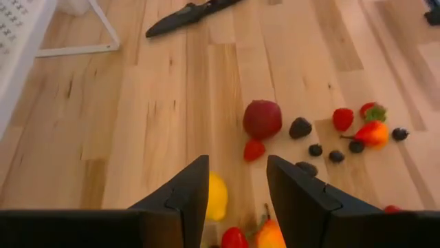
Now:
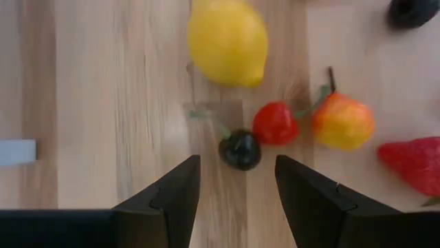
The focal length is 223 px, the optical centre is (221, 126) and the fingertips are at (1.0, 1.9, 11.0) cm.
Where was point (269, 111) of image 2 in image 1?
[229, 234]
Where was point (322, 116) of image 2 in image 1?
[258, 237]
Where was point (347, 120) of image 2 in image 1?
[270, 240]
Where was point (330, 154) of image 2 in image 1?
out of view
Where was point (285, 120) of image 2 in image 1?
[239, 240]
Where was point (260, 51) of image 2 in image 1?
[223, 201]
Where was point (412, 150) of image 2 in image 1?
out of view
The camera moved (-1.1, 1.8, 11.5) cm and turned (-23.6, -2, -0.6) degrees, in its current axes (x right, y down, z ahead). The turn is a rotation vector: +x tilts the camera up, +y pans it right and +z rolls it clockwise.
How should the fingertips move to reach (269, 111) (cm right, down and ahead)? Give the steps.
In image 1: (229, 234)
Lens distortion: small
With the camera's turn undone = (229, 234) rotated by (23.6, 2, 0.6) degrees = (235, 135)
Shift in x = 235 − 269 = -34 px
Pixels from centre = 235 − 221 = 14 px
Depth = (focal length × move right − pixels from centre × move ahead) ÷ shift = (223 × (-1.1) − 14 × 11.5) ÷ (-34) = (-245.3 − 161) ÷ (-34) = -406.3 ÷ (-34) = 12.0 cm
Right of the camera = (x − centre x) × depth ÷ focal length = (269 − 221) × 12.0 ÷ 223 = 2.6 cm
Down from the camera = (y − centre y) × depth ÷ focal length = (111 − 126) × 12.0 ÷ 223 = -0.8 cm
Offset = (right, down, depth) − fingertips = (2.6, -0.8, 12.0) − (1.0, 1.9, 11.0) = (1.6, -2.7, 1.0) cm
Between the fingers? no
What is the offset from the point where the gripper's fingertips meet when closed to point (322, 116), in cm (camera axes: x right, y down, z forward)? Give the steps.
In image 1: (258, 237)
Lens distortion: small
With the camera's turn undone = (258, 237) rotated by (23.6, 2, 0.6) degrees = (261, 138)
Shift in x = 261 − 322 = -61 px
Pixels from centre = 261 − 221 = 40 px
Depth = (focal length × move right − pixels from centre × move ahead) ÷ shift = (223 × (-1.1) − 40 × 11.5) ÷ (-61) = (-245.3 − 460) ÷ (-61) = -705.3 ÷ (-61) = 11.6 cm
Right of the camera = (x − centre x) × depth ÷ focal length = (322 − 221) × 11.6 ÷ 223 = 5.3 cm
Down from the camera = (y − centre y) × depth ÷ focal length = (116 − 126) × 11.6 ÷ 223 = -0.5 cm
Offset = (right, down, depth) − fingertips = (5.3, -0.5, 11.6) − (1.0, 1.9, 11.0) = (4.3, -2.4, 0.6) cm
Between the fingers? no
